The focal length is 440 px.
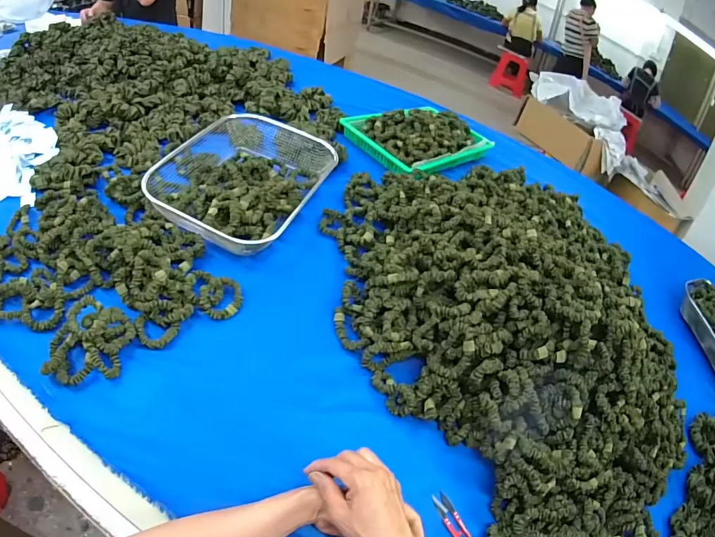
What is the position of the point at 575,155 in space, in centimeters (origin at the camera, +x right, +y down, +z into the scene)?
(154.7, -74.7, 266.4)

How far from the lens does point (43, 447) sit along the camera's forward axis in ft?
1.26

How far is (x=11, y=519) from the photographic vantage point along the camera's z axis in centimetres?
77.5

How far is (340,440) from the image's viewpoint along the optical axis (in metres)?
0.52

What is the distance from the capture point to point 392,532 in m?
0.36

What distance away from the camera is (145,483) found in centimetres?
40.3

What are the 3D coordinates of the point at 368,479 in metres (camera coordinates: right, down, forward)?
(0.019, 0.200, 0.382)

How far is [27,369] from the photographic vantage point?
1.457 feet

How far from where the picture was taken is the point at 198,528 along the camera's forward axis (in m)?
0.34

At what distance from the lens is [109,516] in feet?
1.19

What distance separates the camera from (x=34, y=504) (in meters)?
0.86

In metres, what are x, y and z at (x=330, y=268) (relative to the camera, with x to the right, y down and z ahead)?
(-0.045, 0.000, 0.727)
